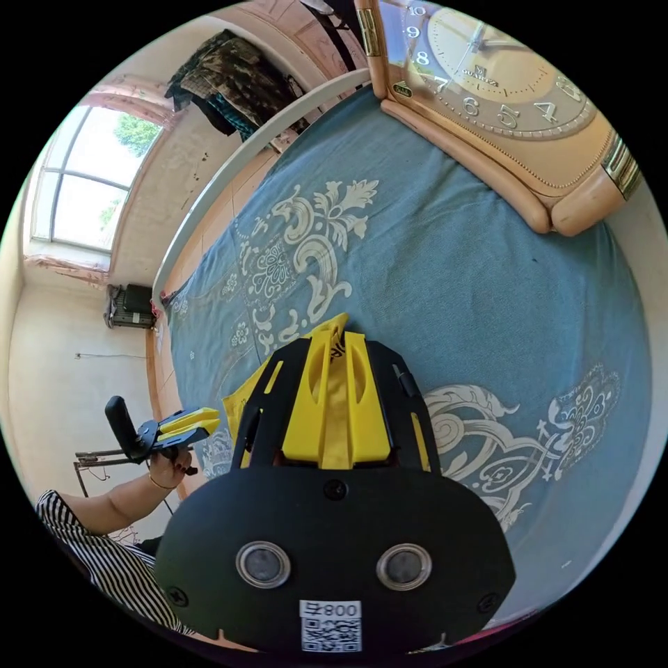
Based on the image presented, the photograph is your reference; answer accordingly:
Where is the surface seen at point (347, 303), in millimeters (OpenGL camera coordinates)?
(14, 43, -232)

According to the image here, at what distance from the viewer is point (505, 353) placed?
0.146m

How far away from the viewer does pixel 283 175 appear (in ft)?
1.000

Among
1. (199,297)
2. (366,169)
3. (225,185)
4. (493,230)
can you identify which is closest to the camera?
(493,230)

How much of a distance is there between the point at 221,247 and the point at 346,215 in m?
0.336

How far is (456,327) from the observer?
6.76 inches

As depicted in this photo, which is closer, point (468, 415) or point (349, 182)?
point (468, 415)

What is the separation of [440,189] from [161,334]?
366.1 cm

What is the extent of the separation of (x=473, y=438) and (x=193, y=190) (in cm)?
304.0

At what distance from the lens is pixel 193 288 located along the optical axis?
457 millimetres

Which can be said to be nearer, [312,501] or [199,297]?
[312,501]

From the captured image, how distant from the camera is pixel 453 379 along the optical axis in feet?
0.562

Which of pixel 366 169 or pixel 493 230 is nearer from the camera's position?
pixel 493 230

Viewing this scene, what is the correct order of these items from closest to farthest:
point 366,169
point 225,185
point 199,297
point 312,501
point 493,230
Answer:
point 312,501
point 493,230
point 366,169
point 225,185
point 199,297

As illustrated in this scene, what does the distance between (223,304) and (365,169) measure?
0.364m

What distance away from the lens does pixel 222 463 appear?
14.07 inches

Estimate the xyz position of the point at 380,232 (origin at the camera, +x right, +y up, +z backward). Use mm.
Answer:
(54, 128, -213)

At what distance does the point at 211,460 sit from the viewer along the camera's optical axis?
0.386m

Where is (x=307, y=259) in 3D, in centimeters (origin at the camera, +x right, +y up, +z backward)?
(-4.1, 11.4, -26.7)

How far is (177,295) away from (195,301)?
0.150 meters

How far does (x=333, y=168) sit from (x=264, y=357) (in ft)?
1.089

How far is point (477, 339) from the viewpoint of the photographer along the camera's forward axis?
16.1cm

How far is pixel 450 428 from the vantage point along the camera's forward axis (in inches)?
6.63
